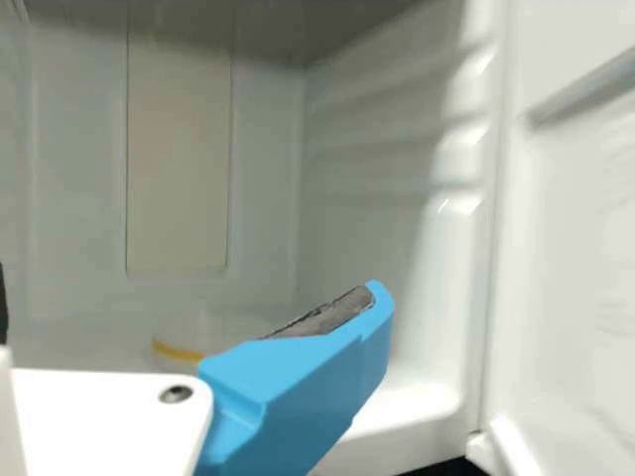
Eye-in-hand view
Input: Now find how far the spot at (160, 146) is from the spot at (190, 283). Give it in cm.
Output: About 14.0 cm.
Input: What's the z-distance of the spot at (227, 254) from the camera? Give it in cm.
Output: I'd estimate 47.7 cm.
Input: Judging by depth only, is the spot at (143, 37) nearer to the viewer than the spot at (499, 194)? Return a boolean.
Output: False
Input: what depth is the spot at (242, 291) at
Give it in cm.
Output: Roughly 48.8 cm.
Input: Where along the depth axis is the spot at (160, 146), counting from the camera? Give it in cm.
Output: About 43.6 cm.
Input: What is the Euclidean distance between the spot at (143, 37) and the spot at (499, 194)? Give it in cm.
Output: I get 34.8 cm.
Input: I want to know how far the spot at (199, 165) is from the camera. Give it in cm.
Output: The spot at (199, 165) sits about 45.7 cm away.
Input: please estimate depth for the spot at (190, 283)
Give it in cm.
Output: 46.2 cm from the camera.
